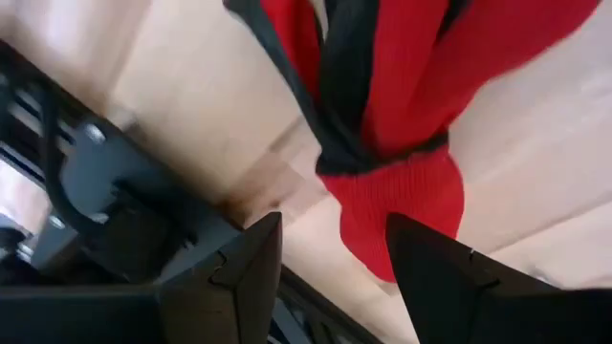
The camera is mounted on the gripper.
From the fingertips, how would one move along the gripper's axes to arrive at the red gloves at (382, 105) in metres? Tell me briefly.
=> You'd move 0.013 m right, 0.043 m up and 0.001 m back.
